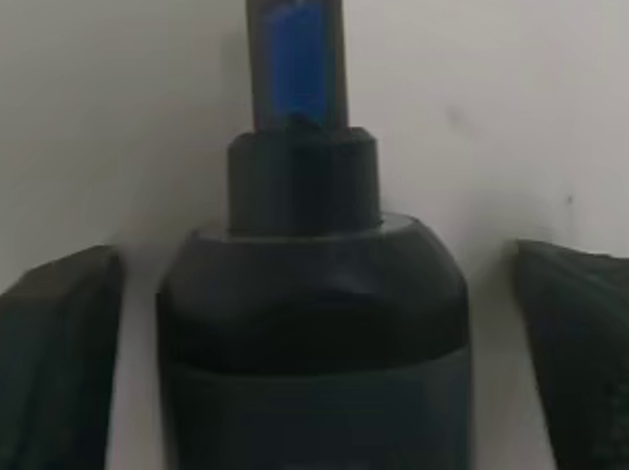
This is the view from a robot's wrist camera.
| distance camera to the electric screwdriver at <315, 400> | 7.9 cm. |
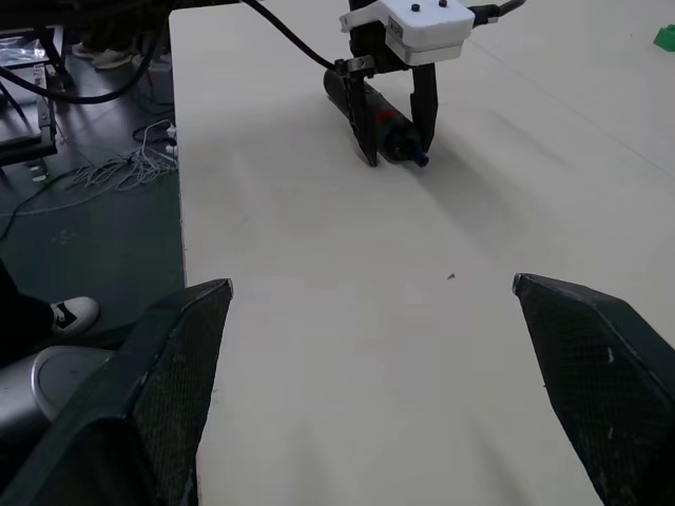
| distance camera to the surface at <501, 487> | 16.4 cm. |
